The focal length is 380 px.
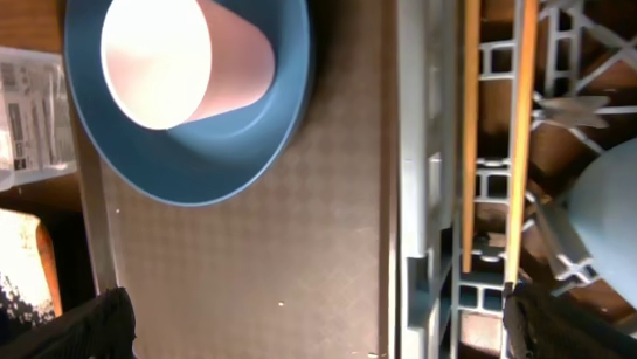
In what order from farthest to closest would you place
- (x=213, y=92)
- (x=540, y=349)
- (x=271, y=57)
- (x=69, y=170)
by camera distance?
(x=69, y=170) → (x=271, y=57) → (x=213, y=92) → (x=540, y=349)

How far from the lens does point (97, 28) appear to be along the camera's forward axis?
0.284 metres

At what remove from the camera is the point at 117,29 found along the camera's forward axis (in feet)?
0.670

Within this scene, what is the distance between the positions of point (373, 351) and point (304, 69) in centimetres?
20.2

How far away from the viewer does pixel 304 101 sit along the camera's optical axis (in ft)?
0.713

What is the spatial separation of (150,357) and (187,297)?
0.330 feet

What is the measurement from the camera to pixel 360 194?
0.256 metres

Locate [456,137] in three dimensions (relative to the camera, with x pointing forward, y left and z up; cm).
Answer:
(19.8, -7.2, 2.2)

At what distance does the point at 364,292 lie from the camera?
0.268 m

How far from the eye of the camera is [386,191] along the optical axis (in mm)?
247

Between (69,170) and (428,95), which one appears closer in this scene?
(428,95)

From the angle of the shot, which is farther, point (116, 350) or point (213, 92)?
point (213, 92)

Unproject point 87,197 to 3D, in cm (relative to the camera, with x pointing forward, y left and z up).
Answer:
(35.9, 22.2, -1.7)

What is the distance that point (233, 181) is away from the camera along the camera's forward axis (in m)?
0.254

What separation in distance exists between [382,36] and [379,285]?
16.3 centimetres

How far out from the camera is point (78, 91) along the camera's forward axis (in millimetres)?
284

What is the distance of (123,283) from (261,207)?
0.639ft

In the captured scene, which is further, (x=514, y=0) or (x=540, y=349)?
(x=514, y=0)

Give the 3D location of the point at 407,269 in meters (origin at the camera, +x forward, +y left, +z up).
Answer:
(0.150, -0.035, -0.035)

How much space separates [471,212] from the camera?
21.1cm

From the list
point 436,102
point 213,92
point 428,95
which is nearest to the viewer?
point 428,95

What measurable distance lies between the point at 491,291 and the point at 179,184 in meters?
0.220

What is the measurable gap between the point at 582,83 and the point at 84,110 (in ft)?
1.061
